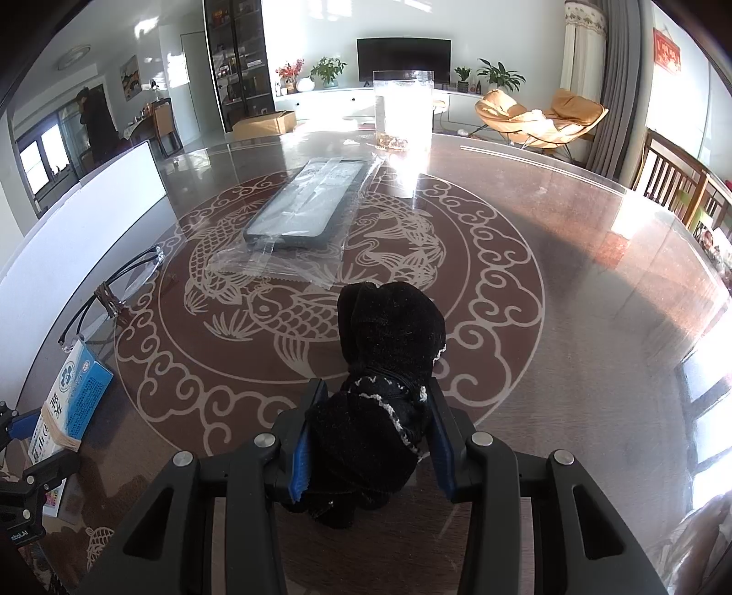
The surface at 424,354 is at a depth of 0.108 m.
The estimated depth of the surface at 316,181 from the camera is 0.270 m.
The surface at 174,172 has a depth from the camera of 0.413 m.
In this photo, of the surface at 443,310 and the surface at 295,89, the one closer to the camera is the surface at 443,310.
Seen from the camera, the surface at 304,101 lies at a depth of 2.021 m.
